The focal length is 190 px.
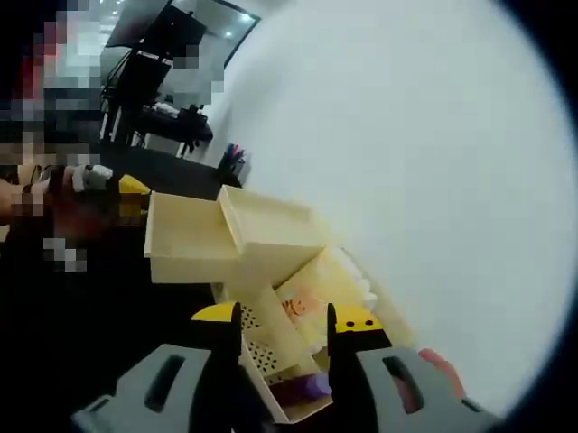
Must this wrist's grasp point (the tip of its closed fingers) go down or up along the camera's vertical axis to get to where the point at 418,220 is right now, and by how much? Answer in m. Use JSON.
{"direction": "up", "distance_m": 0.048}

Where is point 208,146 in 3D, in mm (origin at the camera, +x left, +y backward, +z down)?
(586, -1273, -517)

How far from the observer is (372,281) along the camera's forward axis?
12.03 inches

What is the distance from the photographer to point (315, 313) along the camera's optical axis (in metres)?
0.251

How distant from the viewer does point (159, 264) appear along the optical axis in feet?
0.584

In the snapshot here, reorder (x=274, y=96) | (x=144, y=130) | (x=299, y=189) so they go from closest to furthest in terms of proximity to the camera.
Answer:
1. (x=299, y=189)
2. (x=274, y=96)
3. (x=144, y=130)

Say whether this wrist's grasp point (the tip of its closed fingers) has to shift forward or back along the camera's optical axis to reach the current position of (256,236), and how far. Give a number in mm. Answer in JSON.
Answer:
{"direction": "forward", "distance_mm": 111}

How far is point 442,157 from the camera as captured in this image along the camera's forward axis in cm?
23.6

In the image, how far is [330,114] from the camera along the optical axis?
0.450 metres

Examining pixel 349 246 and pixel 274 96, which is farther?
pixel 274 96

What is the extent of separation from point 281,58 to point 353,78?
603 millimetres

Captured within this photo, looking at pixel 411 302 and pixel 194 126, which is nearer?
pixel 411 302

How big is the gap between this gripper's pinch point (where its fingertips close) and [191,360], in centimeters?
9.4

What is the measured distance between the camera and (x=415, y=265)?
9.95 inches

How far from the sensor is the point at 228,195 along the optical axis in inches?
11.38

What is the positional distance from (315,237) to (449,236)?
234 mm

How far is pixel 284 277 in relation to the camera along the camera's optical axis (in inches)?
11.93

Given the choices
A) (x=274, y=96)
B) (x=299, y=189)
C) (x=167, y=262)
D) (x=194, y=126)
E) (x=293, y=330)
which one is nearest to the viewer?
(x=167, y=262)

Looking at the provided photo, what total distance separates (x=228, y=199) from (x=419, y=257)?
1.043 ft

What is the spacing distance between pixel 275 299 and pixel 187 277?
0.131 meters

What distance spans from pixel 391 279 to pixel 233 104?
129.3 cm

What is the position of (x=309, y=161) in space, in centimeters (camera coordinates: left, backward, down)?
(-5.8, -48.1, -14.1)

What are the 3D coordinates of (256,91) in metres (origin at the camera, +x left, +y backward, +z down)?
(0.165, -0.855, -0.665)

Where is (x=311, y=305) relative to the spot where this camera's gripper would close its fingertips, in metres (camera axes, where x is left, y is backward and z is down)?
(-0.025, -0.134, 0.078)

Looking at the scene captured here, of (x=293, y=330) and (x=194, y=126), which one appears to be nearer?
(x=293, y=330)

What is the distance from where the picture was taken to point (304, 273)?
0.973ft

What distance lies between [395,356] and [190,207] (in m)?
0.299
